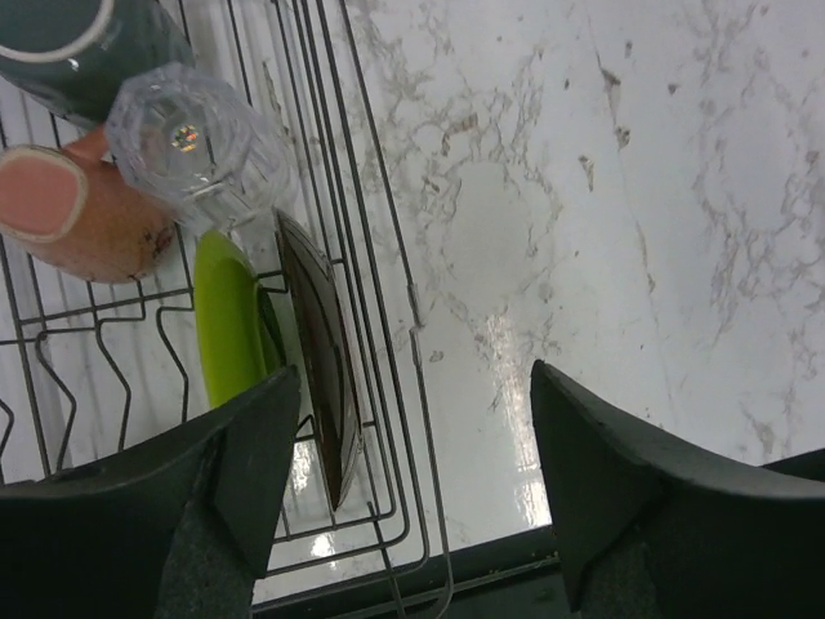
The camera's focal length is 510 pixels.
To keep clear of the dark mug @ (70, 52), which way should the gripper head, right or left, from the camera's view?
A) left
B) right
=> B
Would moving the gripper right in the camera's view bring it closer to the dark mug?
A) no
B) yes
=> A
